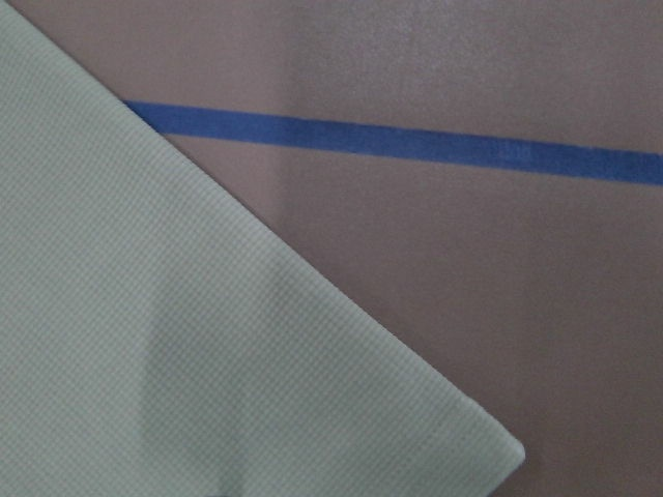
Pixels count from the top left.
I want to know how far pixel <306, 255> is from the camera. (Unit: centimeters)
15.6 centimeters

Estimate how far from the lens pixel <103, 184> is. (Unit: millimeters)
161 millimeters

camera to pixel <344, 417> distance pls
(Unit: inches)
6.0 inches

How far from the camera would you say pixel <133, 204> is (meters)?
0.160 meters

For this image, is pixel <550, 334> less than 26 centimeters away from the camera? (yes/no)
yes

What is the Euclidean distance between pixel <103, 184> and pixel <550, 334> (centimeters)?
15.4 centimeters

